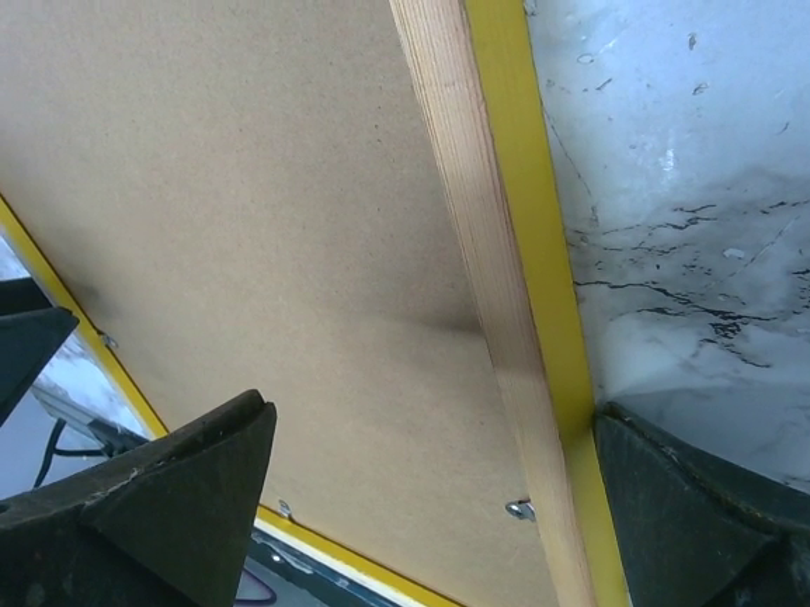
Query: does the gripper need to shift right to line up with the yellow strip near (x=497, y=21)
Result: yep
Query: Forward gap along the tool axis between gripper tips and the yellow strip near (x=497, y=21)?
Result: 2.6 cm
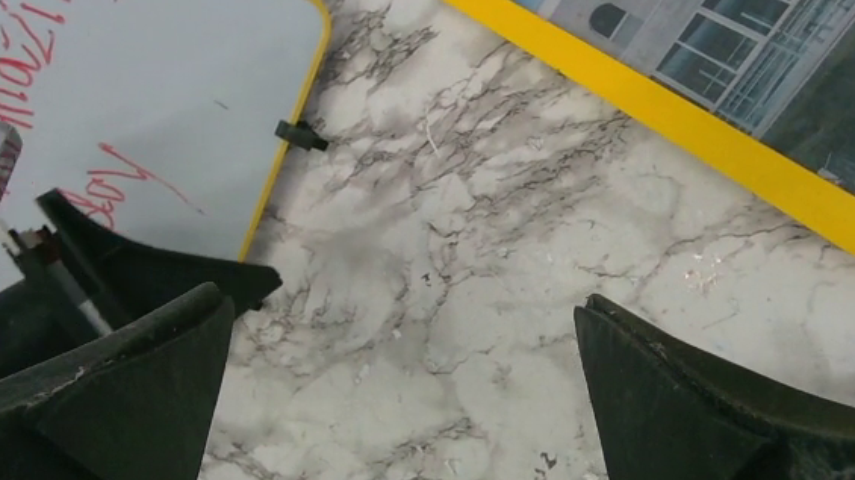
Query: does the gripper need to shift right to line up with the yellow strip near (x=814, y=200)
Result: yep
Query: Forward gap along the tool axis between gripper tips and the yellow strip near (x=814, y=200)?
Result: 8.7 cm
